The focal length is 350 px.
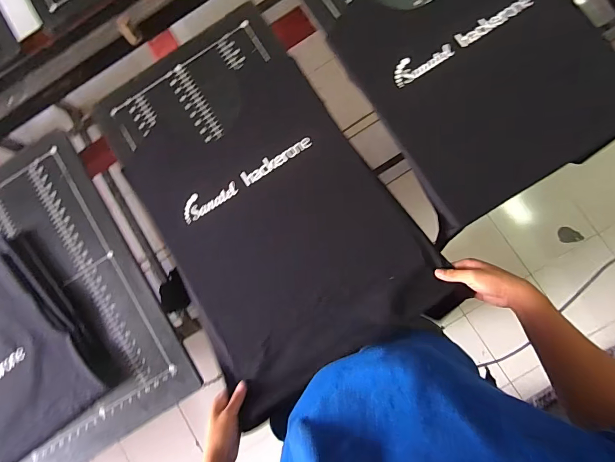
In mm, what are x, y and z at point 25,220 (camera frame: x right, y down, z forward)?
(-588, -22, 688)

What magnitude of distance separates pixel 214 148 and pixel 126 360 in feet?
1.477

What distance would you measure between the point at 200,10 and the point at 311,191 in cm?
45.2

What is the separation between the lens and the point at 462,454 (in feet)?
0.901

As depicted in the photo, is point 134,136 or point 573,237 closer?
point 134,136

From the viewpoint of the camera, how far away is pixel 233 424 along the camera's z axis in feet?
1.914

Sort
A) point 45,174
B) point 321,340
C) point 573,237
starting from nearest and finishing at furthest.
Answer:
point 321,340 < point 45,174 < point 573,237

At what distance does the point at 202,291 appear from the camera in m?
0.652

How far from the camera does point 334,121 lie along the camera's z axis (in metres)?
0.675

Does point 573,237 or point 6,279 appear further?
point 573,237

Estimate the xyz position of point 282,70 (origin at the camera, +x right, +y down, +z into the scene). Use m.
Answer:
(-0.053, -0.320, 0.693)

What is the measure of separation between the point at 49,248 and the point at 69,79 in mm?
373

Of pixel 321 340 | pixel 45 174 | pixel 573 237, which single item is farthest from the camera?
pixel 573 237

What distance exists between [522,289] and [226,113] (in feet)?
1.981

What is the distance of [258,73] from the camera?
2.268 ft

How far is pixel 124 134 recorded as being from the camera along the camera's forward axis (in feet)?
2.257

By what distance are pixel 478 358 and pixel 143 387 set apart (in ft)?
4.565

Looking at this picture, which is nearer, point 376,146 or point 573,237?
point 376,146

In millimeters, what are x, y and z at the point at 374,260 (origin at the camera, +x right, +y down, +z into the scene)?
(121, 54, 649)

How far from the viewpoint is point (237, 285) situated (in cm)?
66.1

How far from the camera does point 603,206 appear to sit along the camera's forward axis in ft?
4.984

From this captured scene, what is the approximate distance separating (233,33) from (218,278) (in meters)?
0.494

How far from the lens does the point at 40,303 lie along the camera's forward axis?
66.3 centimetres
